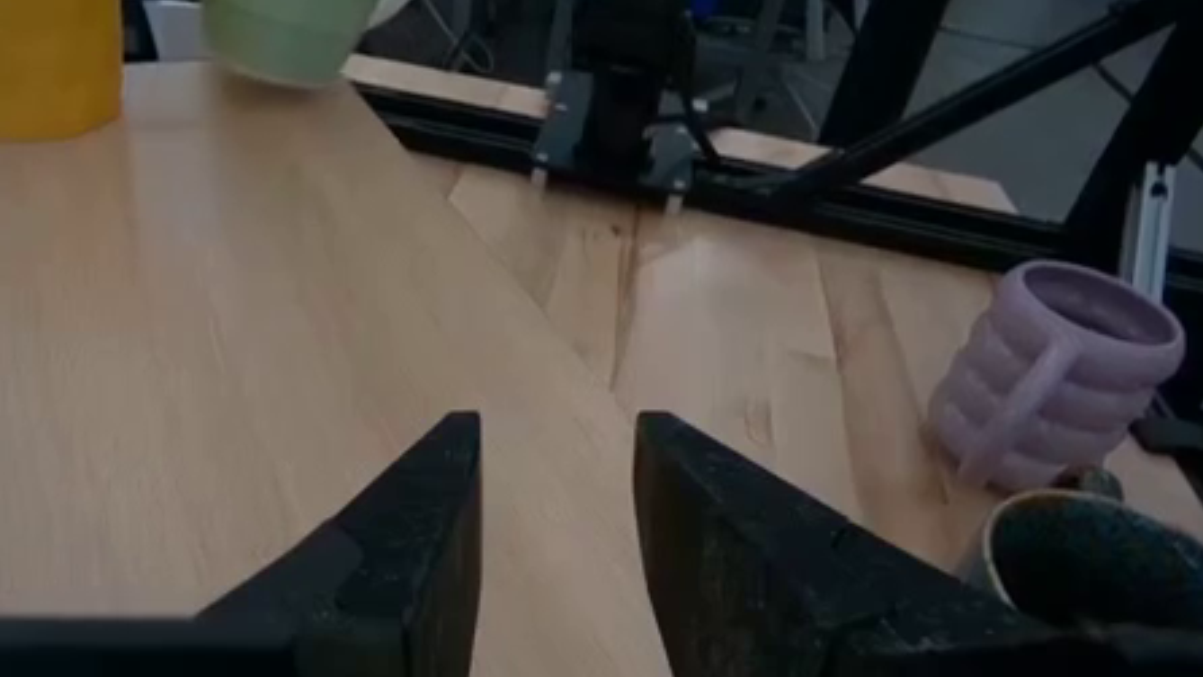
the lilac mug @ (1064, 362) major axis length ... 12.6 centimeters.
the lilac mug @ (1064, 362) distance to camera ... 41.1 centimeters.
